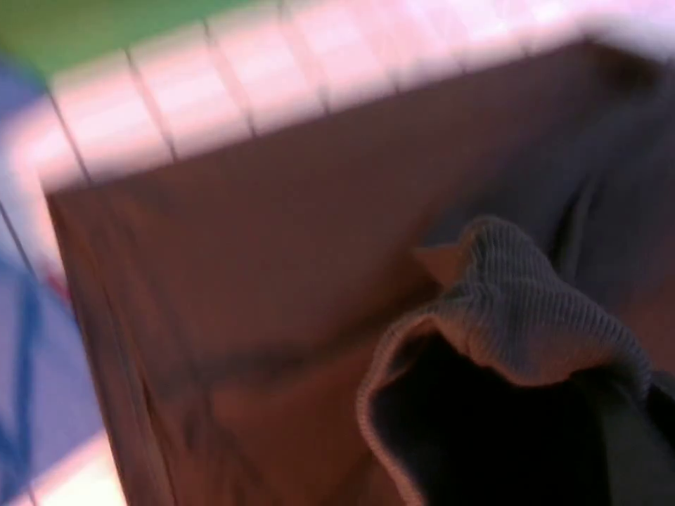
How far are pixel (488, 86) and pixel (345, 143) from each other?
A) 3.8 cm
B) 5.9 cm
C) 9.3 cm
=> C) 9.3 cm
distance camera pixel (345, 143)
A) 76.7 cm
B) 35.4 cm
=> B) 35.4 cm
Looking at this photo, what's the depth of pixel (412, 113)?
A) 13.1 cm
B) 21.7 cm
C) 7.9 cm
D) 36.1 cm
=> D) 36.1 cm
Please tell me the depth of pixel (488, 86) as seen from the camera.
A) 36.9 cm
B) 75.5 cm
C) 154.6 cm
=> A) 36.9 cm
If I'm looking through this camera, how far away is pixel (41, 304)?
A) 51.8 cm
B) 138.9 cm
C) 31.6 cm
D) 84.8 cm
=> C) 31.6 cm
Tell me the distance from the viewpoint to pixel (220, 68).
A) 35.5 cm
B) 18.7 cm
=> A) 35.5 cm
